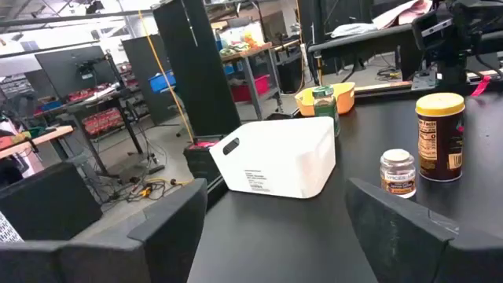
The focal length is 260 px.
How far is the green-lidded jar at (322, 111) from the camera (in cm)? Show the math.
True size: about 4.5 cm
Edges: (315, 113), (336, 110)
Size in pixels = sqrt((336 - 315)^2 + (113 - 110)^2) = 21 px
Distance = focal length * true size / size in pixels = 260 * 4.5 / 21 = 55.7 cm
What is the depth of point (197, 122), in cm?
342.2
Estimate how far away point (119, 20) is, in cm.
499.6
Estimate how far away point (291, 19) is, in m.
5.004
